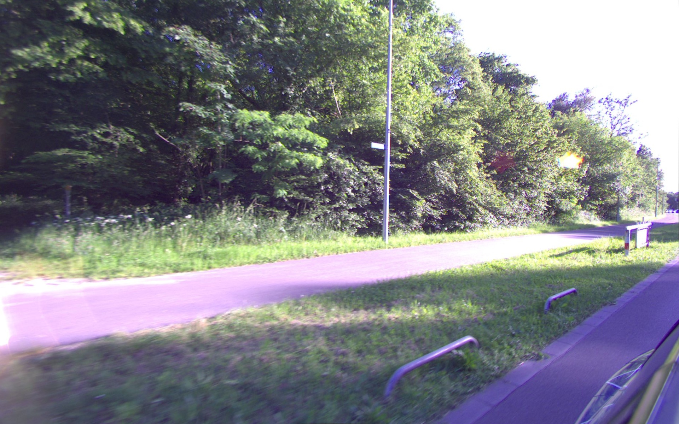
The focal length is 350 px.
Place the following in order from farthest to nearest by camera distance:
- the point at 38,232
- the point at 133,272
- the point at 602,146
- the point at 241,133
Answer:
1. the point at 602,146
2. the point at 241,133
3. the point at 38,232
4. the point at 133,272

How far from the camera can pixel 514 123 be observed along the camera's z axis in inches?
948

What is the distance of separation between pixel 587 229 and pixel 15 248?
88.1ft

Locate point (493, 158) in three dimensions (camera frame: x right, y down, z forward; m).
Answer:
(9.16, -2.78, 20.33)

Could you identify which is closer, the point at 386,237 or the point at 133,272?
the point at 133,272

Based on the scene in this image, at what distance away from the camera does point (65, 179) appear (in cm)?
1090

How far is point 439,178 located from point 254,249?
8040mm

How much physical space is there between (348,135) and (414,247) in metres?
4.91

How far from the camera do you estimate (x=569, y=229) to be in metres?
21.1

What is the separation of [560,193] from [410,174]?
17030 millimetres

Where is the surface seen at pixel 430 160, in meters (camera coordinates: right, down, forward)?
(3.75, -1.81, 13.84)

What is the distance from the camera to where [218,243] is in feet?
29.7

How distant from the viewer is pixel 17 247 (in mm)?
8436

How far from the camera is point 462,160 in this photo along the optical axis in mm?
14494

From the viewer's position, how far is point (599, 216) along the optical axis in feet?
103

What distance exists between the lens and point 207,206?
10816 millimetres

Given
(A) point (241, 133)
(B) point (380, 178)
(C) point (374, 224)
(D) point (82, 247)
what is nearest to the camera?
(D) point (82, 247)

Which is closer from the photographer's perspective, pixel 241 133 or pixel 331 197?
pixel 241 133

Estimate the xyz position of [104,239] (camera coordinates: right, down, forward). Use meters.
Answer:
(-5.63, 0.73, 8.56)

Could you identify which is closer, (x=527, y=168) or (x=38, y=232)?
(x=38, y=232)

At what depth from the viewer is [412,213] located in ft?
45.3

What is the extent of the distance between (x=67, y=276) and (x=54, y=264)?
38.3 inches

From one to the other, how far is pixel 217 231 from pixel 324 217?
3639 millimetres
